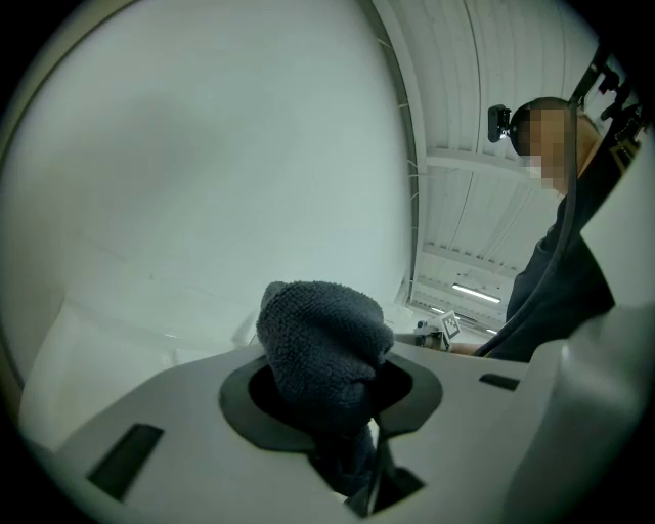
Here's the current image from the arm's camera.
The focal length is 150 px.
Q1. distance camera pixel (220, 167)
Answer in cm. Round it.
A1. 27 cm

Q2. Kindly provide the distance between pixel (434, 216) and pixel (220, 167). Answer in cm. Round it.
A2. 266 cm

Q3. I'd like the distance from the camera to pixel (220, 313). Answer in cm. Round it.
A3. 37 cm

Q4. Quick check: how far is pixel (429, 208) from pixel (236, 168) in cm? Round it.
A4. 249 cm

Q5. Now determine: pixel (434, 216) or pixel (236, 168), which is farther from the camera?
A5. Pixel (434, 216)

